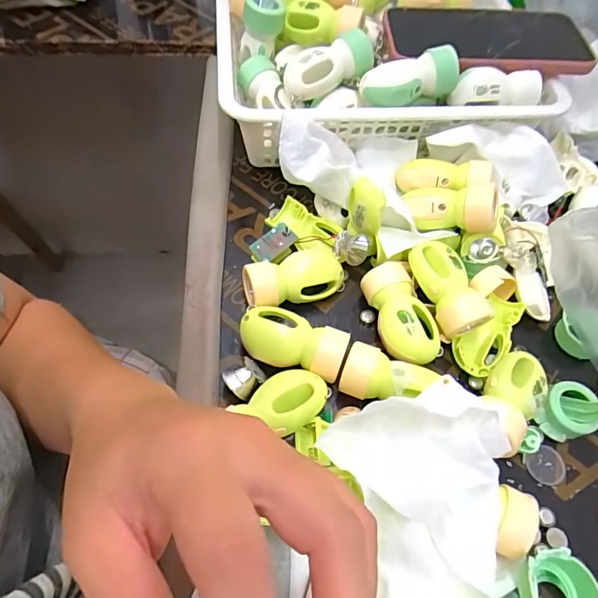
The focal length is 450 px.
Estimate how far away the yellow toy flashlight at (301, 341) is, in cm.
28.7
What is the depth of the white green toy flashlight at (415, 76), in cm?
33.5
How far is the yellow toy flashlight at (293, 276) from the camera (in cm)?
31.4
